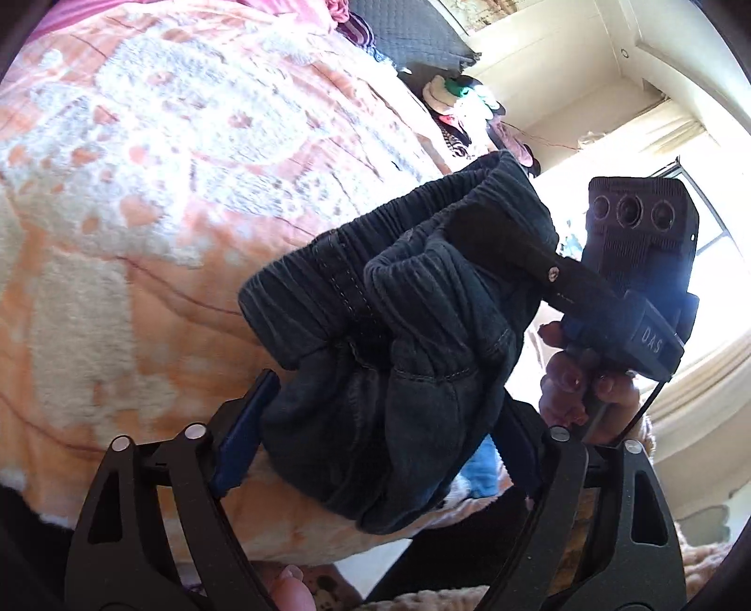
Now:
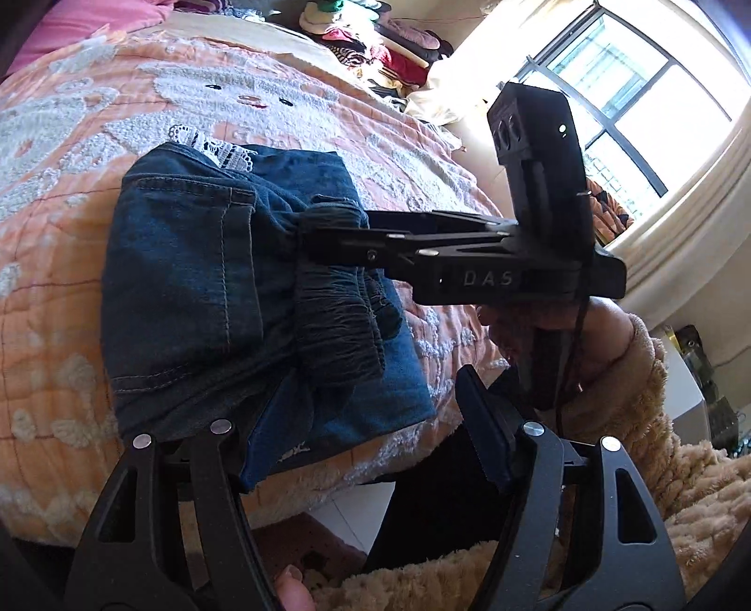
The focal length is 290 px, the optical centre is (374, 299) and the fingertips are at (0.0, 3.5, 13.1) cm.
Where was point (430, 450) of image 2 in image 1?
[460, 519]
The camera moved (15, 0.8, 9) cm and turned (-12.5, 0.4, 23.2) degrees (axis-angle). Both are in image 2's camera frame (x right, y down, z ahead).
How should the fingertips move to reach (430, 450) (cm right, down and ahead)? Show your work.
Same point in image 1: (460, 519)
Lens distortion: too large to triangulate
Estimated depth ~ 25.1 cm
Right of the camera ~ 5.5 cm
Down from the camera ~ 14.6 cm
Offset = (right, down, depth) - fingertips = (5.5, 14.6, 25.1) - (0.0, 3.5, 13.1) = (5.5, 11.1, 12.0) cm
Between the fingers? no
